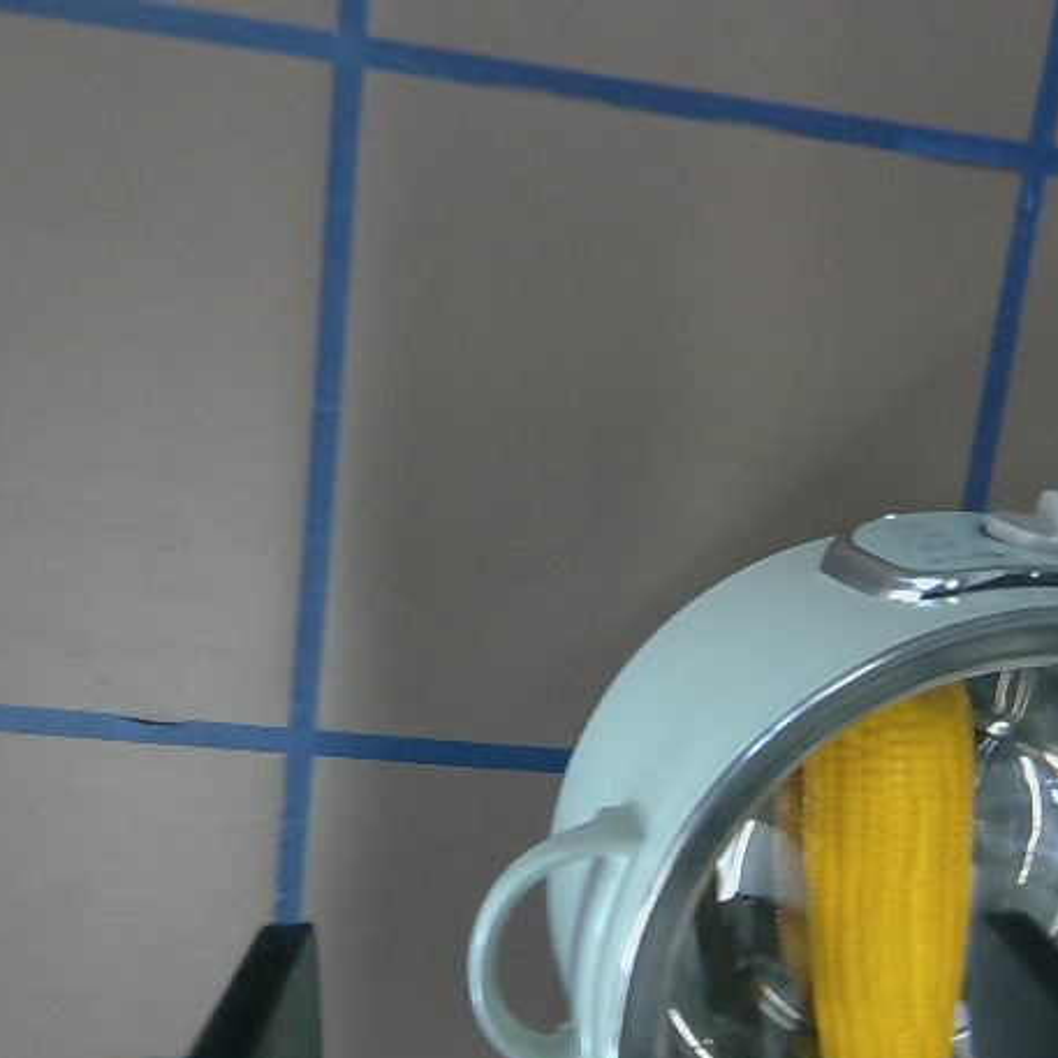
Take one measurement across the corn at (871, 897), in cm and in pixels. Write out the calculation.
Physical size ≈ 5.0 cm
Edges: (806, 897), (971, 897)
Size in the image = 971 − 806 = 165 px
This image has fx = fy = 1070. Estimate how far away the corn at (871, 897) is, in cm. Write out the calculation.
Distance from the camera = focal length × physical size / size in the image = 1070 × 5.0 / 165 = 32.4 cm
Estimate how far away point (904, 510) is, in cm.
39.8
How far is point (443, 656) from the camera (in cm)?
38.8
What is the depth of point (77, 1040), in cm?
39.8
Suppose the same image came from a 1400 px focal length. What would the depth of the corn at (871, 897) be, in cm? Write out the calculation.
Distance from the camera = focal length × physical size / size in the image = 1400 × 5.0 / 165 = 42.4 cm
